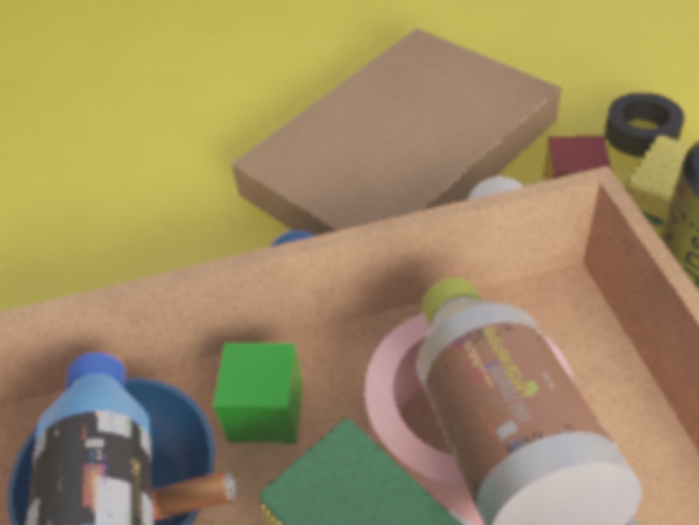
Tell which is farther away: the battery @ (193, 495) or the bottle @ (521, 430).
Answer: The battery
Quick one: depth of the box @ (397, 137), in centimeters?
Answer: Roughly 55.9 cm
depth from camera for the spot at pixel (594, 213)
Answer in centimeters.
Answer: Roughly 47.5 cm
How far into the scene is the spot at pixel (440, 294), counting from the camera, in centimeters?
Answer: Roughly 40.7 cm
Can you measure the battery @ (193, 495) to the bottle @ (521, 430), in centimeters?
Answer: Roughly 16.2 cm
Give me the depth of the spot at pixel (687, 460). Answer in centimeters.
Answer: Roughly 42.3 cm
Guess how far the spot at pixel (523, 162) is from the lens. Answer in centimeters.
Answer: Roughly 57.9 cm
